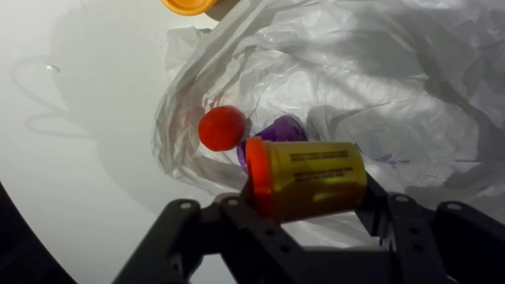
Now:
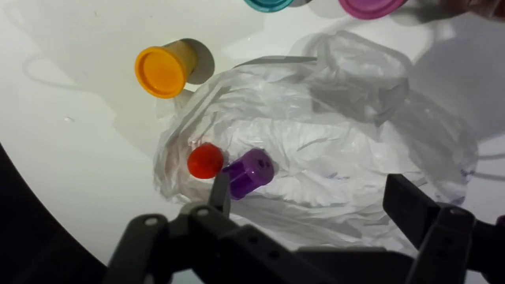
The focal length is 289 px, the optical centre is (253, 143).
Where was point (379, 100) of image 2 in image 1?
[492, 26]
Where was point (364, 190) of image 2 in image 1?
[425, 180]
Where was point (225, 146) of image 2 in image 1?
[249, 112]
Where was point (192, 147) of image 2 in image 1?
[206, 109]
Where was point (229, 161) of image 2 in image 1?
[251, 133]
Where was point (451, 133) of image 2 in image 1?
out of view
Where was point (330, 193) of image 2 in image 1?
hidden
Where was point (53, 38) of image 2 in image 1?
out of view
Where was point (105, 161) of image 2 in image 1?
[89, 130]
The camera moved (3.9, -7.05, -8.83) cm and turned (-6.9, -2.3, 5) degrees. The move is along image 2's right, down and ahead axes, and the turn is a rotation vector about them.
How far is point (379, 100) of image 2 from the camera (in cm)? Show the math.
Same point in image 1: (492, 26)
Lens distortion: small
Without the rotation = (492, 26) rotated by (6.9, 2.3, -5) degrees = (515, -46)
Parallax in y = -46 - 100 = -146 px
Pixels from centre = -46 - 143 = -189 px
Depth = (focal length · move down - pixels from centre · move ahead) / parallax = (289 · (-7.05) - (-189) · (-8.83)) / (-146) = (-2037.45 - 1668.87) / (-146) = -3706.32 / (-146) = 25.4 cm
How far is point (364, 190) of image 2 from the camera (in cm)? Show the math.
Same point in image 1: (425, 180)
Lens distortion: small
Without the rotation = (425, 180) rotated by (6.9, 2.3, -5) degrees = (441, 130)
Parallax in x = 441 - 364 = 77 px
Pixels from centre = 441 - 253 = 188 px
Depth = (focal length · move right - pixels from centre · move ahead) / parallax = (289 · 3.9 - 188 · (-8.83)) / 77 = (1127.1 - (-1660.04)) / 77 = 2787.14 / 77 = 36.2 cm
